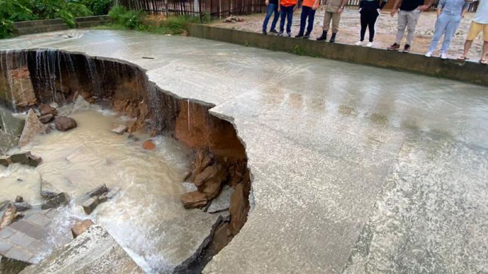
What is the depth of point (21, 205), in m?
3.983
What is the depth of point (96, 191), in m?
4.195
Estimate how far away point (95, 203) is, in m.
3.991
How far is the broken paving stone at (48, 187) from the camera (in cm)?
435.5
